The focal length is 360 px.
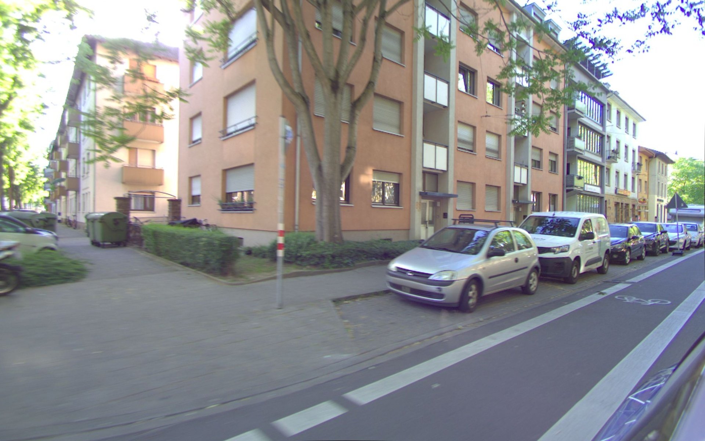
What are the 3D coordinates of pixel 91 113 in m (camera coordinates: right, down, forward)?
(-5.91, -2.28, 8.39)

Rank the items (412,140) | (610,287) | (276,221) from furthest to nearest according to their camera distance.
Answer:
(412,140) → (276,221) → (610,287)

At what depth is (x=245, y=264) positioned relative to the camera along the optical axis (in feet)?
32.0

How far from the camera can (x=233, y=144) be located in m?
14.2

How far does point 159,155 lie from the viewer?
2518 centimetres

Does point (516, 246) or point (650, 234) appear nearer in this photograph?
point (516, 246)

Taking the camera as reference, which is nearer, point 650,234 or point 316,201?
point 316,201

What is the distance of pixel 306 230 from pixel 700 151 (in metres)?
91.8

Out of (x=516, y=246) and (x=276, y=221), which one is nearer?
(x=516, y=246)

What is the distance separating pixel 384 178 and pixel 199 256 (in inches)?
325

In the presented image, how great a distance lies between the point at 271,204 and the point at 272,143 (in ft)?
6.30

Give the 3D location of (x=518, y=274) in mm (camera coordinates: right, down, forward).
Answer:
(3362, 1107, 7173)

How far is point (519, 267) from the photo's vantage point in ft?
23.2

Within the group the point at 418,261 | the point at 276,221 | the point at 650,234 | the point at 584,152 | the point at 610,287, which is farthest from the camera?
the point at 584,152

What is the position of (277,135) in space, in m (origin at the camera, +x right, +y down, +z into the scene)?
(-2.25, -2.48, 11.66)

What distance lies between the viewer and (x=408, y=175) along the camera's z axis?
15.4 m

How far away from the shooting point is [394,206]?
1493cm

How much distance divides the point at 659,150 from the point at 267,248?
186ft

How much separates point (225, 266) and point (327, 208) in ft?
9.52

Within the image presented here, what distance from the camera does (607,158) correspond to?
34.3m

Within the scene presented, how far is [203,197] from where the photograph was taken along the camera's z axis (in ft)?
54.6

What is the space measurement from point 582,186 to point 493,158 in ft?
41.4

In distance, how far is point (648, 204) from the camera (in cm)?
4630
